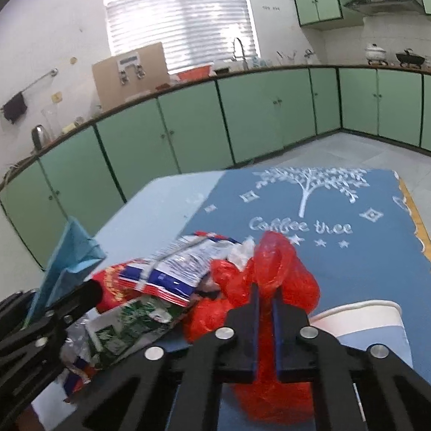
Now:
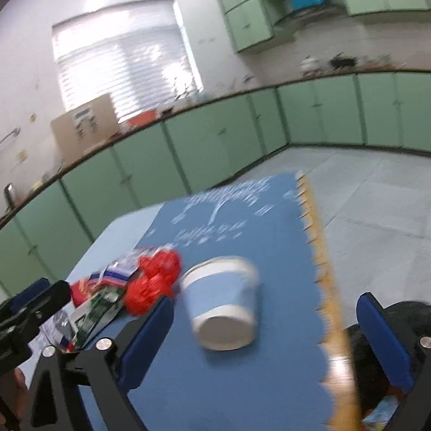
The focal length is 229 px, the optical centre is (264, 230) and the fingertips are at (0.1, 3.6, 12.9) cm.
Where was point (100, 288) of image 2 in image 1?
[141, 295]
